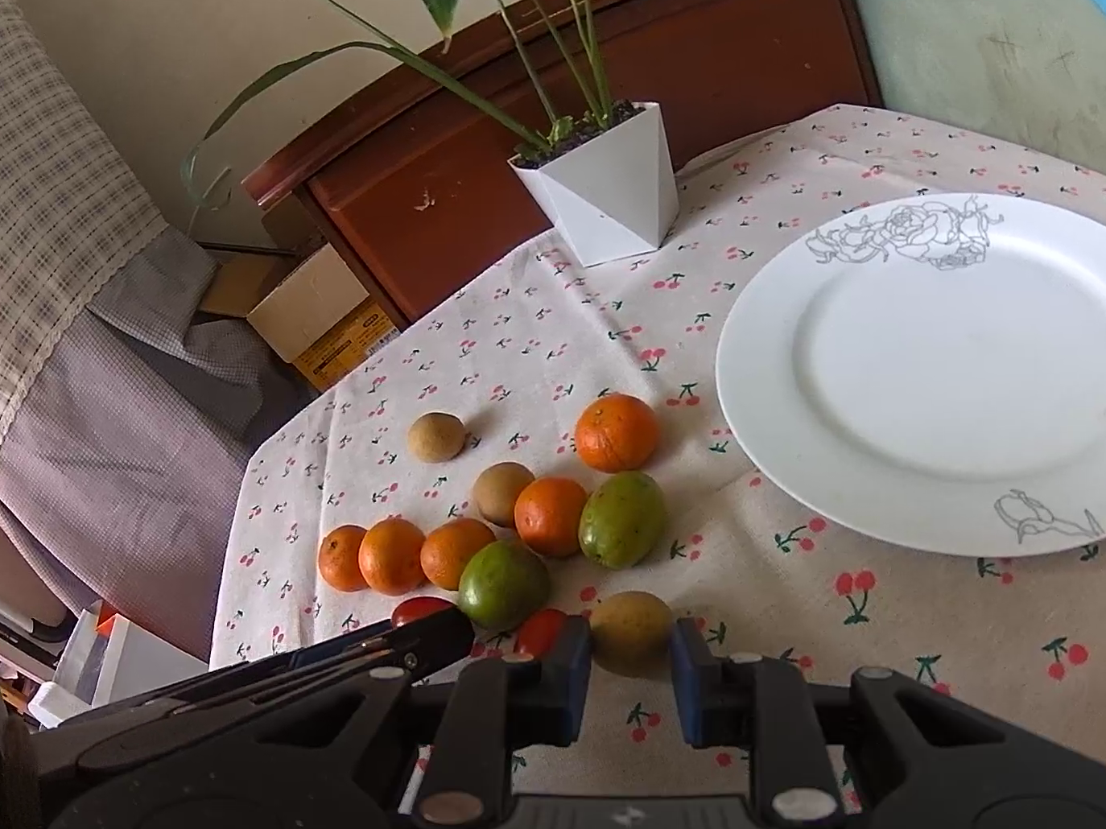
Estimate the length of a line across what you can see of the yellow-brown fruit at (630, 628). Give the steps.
Actual size: about 2.2 cm
Edges: (628, 675), (633, 591)
Size in pixels = sqrt((633 - 628)^2 + (675 - 591)^2) = 84 px
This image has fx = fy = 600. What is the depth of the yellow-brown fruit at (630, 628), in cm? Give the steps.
Depth = focal length * actual size / size in pixels = 600 * 2.2 / 84 = 15.7 cm
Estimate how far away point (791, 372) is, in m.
0.22
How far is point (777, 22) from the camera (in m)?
0.34
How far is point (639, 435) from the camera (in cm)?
22.5
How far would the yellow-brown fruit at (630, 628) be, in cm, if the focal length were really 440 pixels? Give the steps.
Depth = focal length * actual size / size in pixels = 440 * 2.2 / 84 = 11.5 cm
